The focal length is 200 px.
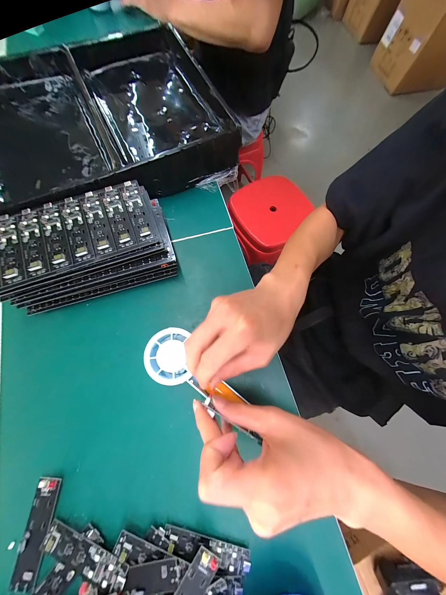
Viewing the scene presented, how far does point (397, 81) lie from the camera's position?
4.712ft

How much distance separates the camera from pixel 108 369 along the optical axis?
10.19 inches

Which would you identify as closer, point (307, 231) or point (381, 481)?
point (381, 481)

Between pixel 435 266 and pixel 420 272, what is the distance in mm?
18

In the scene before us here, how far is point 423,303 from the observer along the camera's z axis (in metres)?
0.23

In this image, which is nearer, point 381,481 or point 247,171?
point 381,481

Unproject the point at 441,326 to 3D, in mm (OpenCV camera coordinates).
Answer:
(222, 30, 199)

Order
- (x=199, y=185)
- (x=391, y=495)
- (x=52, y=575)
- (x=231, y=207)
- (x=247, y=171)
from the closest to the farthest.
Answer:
(x=391, y=495), (x=52, y=575), (x=199, y=185), (x=231, y=207), (x=247, y=171)

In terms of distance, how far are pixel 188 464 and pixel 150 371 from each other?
0.14 m

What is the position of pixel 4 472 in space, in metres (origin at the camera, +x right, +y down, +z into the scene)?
(-0.242, 0.193, 0.217)

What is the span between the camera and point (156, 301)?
0.28 meters

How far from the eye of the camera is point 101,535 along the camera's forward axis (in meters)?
0.20

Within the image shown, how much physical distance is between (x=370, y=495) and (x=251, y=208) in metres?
0.71

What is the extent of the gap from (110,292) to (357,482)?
31.9 cm

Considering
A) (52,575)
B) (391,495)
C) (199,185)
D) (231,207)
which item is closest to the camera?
(391,495)

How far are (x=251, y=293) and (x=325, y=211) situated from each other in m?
0.21

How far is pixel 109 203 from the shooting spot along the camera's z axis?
0.824ft

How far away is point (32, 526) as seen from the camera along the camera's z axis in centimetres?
20.1

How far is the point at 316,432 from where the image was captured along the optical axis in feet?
0.52

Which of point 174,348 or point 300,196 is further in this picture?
point 300,196

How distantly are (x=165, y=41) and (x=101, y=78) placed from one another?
5.54 inches

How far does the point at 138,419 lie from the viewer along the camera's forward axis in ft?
0.82

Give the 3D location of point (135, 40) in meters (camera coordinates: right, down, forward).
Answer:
(-0.156, -0.457, 0.348)
